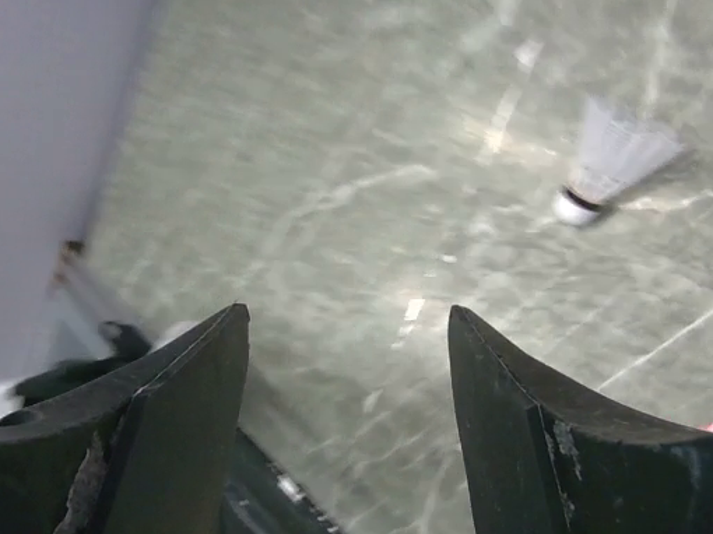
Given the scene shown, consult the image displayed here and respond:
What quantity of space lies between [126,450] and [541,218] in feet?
1.161

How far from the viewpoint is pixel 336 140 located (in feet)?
1.648

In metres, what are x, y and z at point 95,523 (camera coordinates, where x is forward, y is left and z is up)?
(0.069, 0.032, -0.032)

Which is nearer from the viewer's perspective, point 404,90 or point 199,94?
point 404,90

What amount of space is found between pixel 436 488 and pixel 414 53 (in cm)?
35.1

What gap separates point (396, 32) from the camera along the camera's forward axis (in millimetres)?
467

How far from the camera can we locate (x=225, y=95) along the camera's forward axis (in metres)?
0.600

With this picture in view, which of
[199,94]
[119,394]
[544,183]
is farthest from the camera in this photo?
[199,94]

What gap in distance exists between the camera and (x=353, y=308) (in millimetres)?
483

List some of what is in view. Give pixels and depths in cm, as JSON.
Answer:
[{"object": "shuttlecock", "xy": [611, 160], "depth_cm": 35.6}]

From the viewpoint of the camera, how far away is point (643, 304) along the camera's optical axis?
344mm

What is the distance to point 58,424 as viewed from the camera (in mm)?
73

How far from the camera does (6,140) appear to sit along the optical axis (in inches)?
26.42

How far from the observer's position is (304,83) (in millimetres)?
530

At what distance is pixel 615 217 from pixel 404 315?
0.177 m

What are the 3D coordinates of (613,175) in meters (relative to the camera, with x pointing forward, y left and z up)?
(0.355, -0.169, 0.060)

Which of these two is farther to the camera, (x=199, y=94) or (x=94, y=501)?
(x=199, y=94)

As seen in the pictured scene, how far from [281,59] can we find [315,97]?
2.62 inches
